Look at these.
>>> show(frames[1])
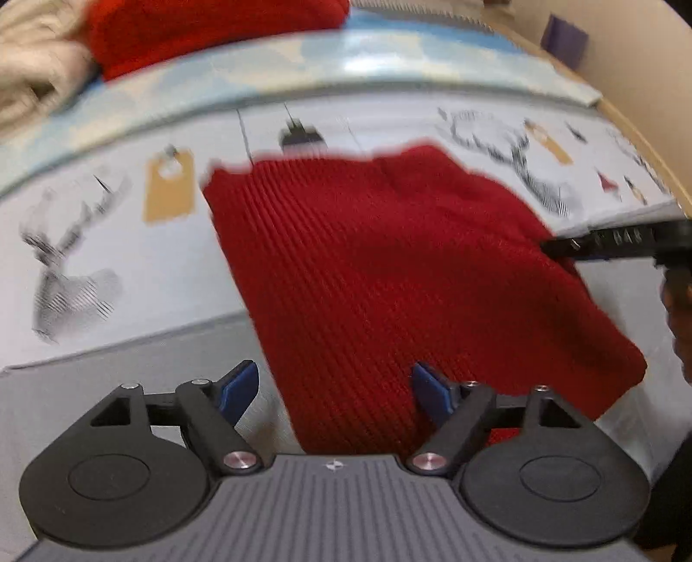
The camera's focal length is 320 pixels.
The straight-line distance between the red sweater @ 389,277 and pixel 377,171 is 9.5 centimetres.
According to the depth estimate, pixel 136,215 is 29.1 centimetres from the camera.
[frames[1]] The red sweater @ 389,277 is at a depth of 18.3 centimetres.
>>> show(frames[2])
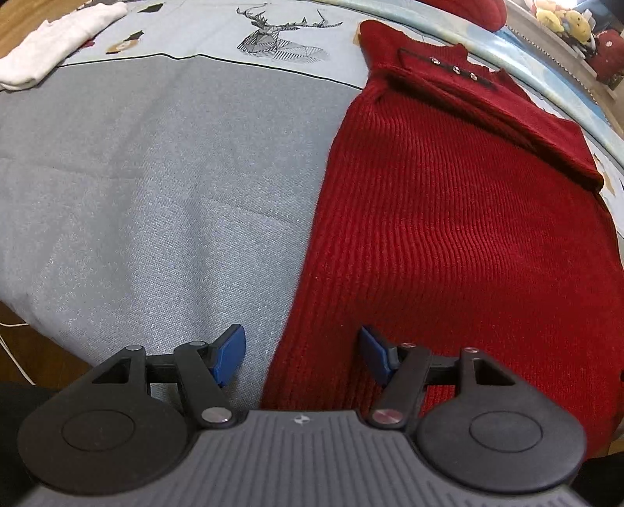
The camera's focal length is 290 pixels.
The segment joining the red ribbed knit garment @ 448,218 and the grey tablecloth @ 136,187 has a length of 25.4 centimetres.
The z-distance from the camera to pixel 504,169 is 25.6 centimetres.
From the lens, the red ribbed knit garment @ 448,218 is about 21.3 centimetres away.
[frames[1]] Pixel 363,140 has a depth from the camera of 37.9 centimetres.
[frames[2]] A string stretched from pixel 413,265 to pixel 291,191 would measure 10.5 centimetres.
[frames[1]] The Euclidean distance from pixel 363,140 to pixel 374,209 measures 22.3 centimetres.
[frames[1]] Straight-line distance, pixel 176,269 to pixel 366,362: 20.3 centimetres.
